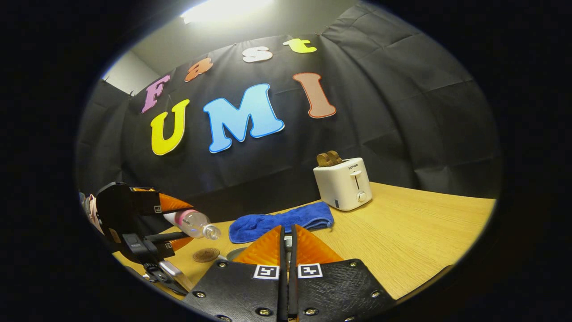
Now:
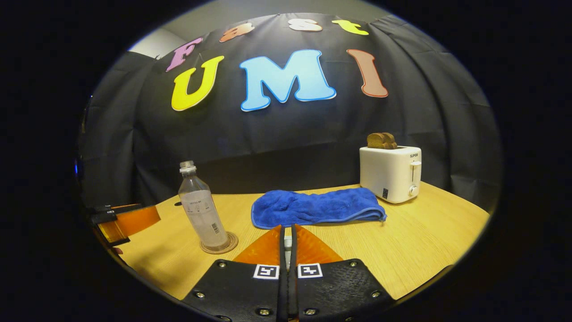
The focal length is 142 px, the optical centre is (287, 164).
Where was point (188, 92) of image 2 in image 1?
[165, 137]
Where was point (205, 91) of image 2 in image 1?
[178, 136]
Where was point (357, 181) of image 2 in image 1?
[319, 197]
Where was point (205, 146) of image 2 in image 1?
[187, 185]
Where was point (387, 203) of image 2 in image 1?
[341, 211]
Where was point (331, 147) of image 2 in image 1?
[289, 172]
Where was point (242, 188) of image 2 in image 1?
[223, 217]
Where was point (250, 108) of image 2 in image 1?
[216, 150]
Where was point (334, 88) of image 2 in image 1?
[282, 119]
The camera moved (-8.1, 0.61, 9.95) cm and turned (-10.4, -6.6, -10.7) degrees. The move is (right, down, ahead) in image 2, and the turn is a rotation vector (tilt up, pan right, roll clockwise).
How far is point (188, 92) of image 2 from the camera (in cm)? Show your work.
Same point in image 1: (165, 137)
Lens distortion: too large to triangulate
Depth ~ 48.6 cm
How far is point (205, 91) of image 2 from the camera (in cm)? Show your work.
Same point in image 1: (178, 136)
Lens distortion: too large to triangulate
Depth ~ 47.7 cm
